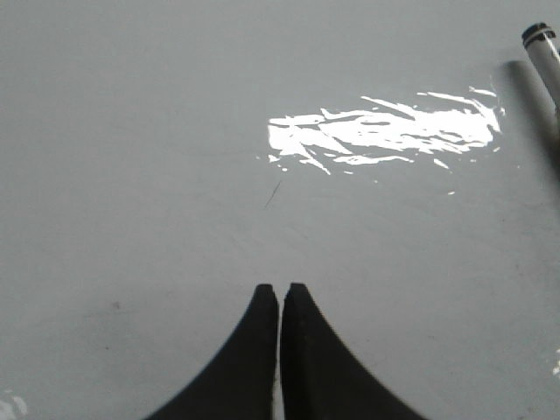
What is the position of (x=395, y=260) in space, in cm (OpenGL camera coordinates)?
(5.4, -3.2, -20.3)

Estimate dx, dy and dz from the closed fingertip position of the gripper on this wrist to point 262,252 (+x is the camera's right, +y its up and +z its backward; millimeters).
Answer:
(-8, 5, -85)

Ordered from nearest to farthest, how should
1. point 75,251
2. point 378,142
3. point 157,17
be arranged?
point 75,251 → point 378,142 → point 157,17

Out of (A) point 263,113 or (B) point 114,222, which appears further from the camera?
(A) point 263,113

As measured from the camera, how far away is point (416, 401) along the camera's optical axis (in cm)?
17.9

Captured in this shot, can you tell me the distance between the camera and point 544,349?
0.615 feet

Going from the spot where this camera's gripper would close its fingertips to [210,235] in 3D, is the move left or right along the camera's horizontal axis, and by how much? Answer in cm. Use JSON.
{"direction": "left", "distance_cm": 3.3}

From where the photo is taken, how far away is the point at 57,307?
7.32 inches

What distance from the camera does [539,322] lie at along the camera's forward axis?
0.192 metres

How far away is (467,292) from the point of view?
0.648 feet

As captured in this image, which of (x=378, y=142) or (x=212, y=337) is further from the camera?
(x=378, y=142)

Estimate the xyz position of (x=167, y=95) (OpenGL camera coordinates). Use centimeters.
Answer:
(-6.0, 5.1, -23.0)

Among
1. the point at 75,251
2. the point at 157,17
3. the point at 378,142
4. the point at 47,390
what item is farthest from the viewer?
the point at 157,17

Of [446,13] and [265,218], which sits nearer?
[265,218]

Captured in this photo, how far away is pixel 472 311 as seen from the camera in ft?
0.634

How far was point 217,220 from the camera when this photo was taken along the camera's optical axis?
20.6 centimetres

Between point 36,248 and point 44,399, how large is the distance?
64 mm

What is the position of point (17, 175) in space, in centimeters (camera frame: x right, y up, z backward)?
(-12.5, 0.8, -20.8)

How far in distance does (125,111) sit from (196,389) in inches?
7.32

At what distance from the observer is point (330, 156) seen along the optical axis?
222 millimetres

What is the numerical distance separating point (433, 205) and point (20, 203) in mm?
197

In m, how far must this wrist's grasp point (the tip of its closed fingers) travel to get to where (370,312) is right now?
0.089

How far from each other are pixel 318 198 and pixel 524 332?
0.352 ft

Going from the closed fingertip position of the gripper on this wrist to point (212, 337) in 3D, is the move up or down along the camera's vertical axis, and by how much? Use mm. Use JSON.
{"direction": "down", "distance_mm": 29}

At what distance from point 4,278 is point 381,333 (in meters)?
0.166

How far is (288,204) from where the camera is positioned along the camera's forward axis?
8.30 inches

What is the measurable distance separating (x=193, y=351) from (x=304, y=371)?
12.1 centimetres
